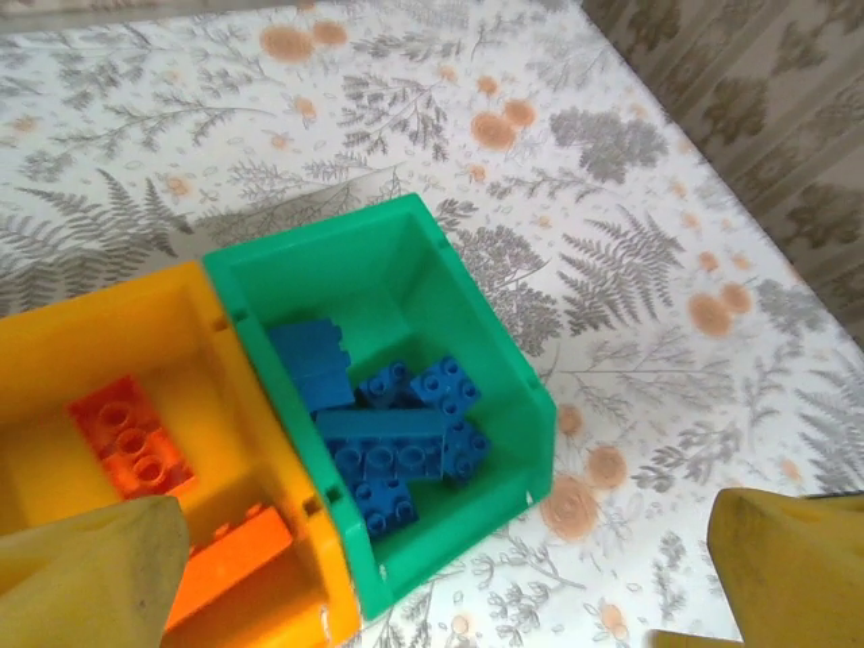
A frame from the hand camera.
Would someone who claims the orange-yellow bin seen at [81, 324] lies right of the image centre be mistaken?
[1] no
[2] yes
[2]
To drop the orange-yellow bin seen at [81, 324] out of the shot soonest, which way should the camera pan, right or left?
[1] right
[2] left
[1]
